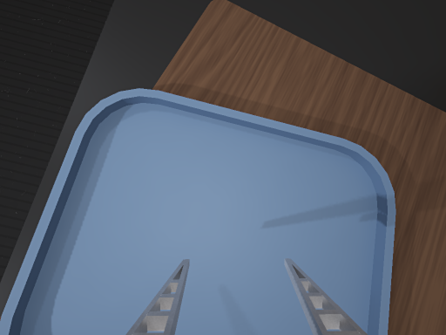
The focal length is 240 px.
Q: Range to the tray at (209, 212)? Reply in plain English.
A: The tray at (209, 212) sits 0.212 metres from the camera.
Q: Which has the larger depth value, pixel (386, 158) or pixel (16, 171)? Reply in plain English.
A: Given pixel (386, 158) and pixel (16, 171), the farther one from the lens is pixel (16, 171).
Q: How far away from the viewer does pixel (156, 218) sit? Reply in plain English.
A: Judging by eye, pixel (156, 218) is 0.207 metres from the camera.
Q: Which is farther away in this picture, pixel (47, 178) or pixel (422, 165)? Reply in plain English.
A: Given pixel (47, 178) and pixel (422, 165), the farther one from the lens is pixel (422, 165).
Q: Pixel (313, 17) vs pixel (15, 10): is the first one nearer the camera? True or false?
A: true
